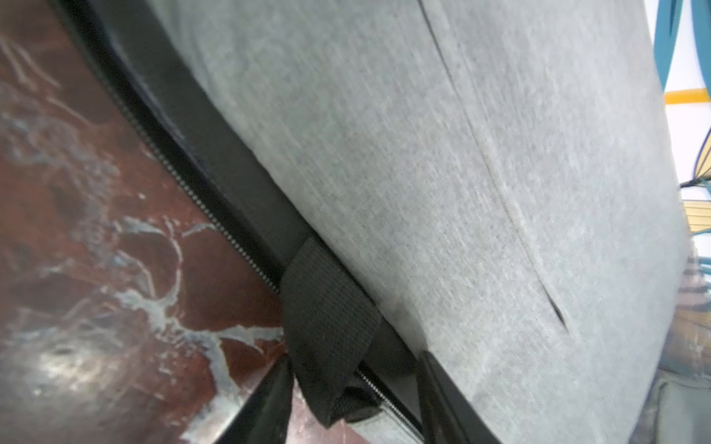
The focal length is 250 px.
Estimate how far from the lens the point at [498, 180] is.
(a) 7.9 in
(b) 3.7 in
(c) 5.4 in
(b)
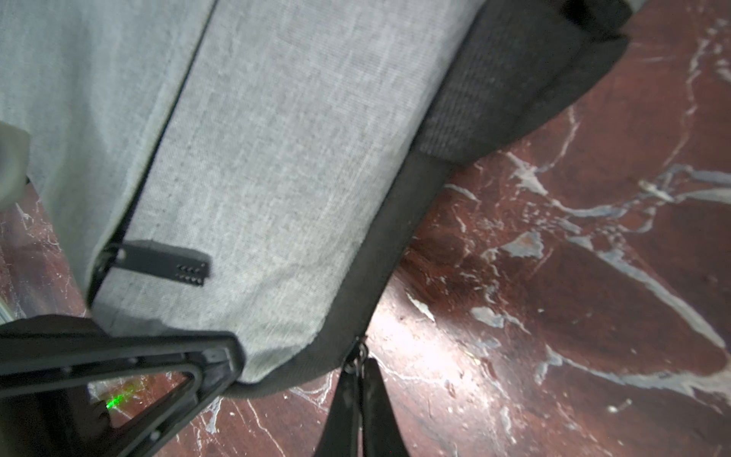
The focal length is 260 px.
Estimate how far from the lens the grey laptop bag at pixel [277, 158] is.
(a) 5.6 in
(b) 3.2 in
(b)
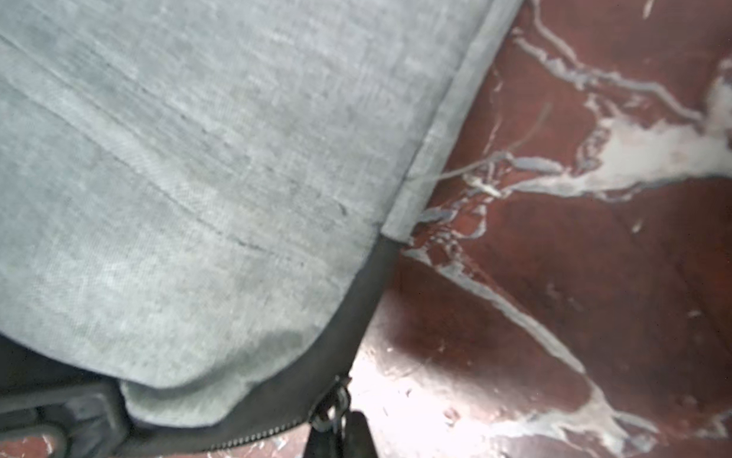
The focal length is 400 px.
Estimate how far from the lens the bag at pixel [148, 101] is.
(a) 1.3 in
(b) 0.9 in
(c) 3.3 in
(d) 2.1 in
(c)
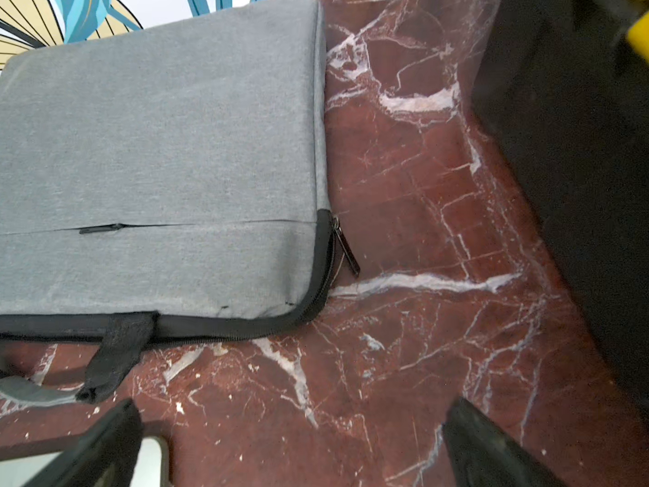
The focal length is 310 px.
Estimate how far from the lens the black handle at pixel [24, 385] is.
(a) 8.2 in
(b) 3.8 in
(a)
